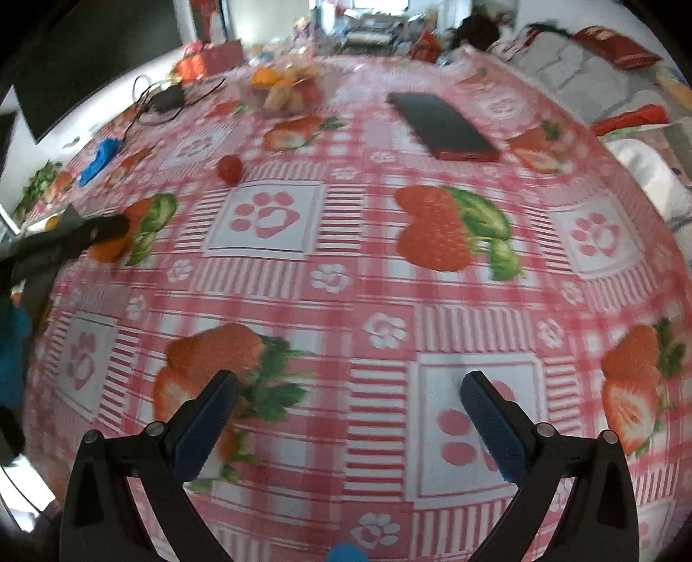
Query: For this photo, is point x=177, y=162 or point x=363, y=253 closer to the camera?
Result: point x=363, y=253
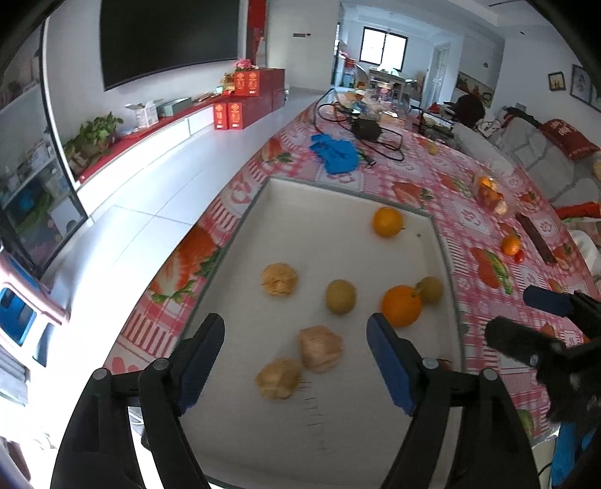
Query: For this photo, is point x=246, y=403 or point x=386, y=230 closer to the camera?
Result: point x=246, y=403
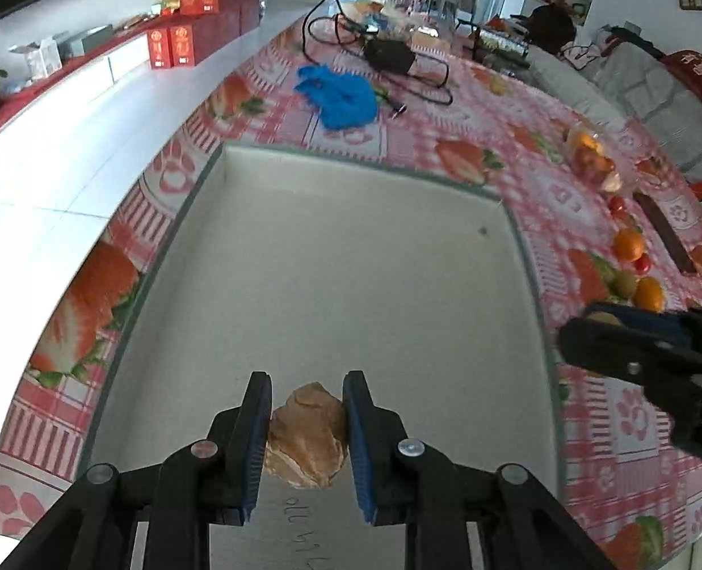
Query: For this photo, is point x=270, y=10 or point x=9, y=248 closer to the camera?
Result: point x=9, y=248
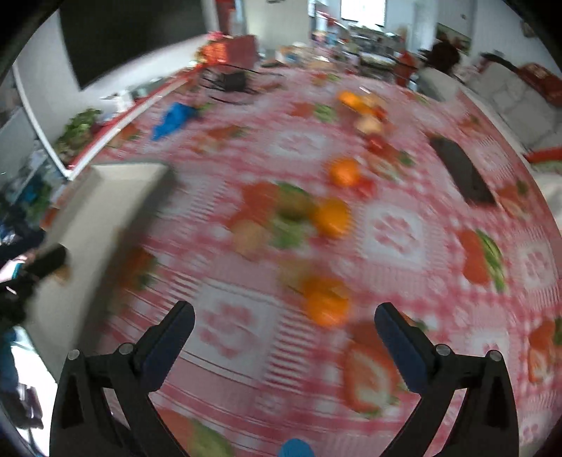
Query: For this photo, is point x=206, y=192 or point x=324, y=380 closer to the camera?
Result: point x=324, y=380
